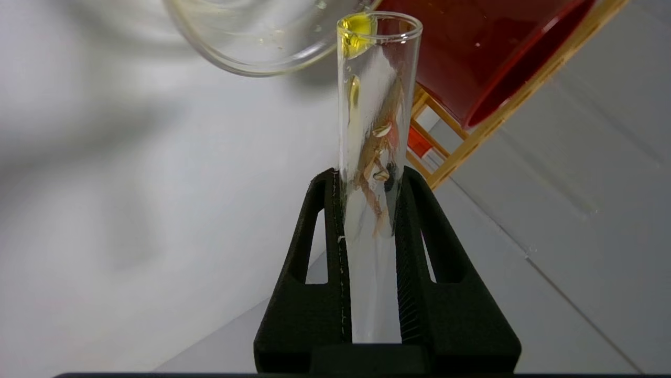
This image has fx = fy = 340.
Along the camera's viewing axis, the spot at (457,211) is fifty-four centimetres out.
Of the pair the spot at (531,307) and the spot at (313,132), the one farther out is the spot at (531,307).
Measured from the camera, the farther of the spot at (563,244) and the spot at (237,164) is the spot at (563,244).
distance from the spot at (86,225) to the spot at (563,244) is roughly fifty-three centimetres
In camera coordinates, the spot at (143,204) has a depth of twenty centimetres.
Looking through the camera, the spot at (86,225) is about eighteen centimetres away.
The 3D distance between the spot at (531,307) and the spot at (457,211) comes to eighteen centimetres.
